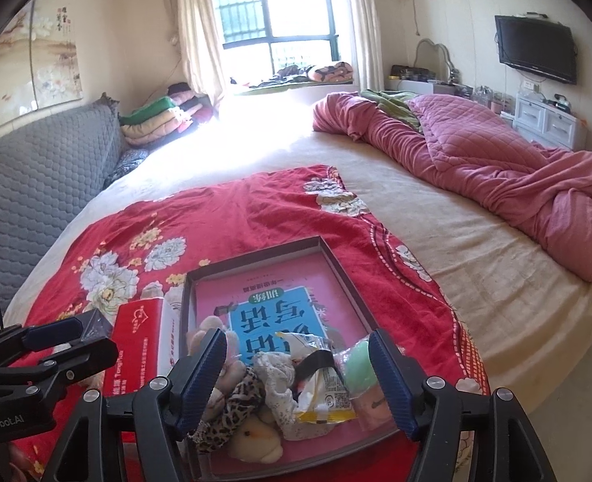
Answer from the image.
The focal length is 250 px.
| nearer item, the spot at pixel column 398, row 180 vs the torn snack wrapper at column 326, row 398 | The torn snack wrapper at column 326, row 398. |
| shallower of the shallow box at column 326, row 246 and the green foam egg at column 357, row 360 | The green foam egg. |
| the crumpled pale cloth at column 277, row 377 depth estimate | 0.19 m. |
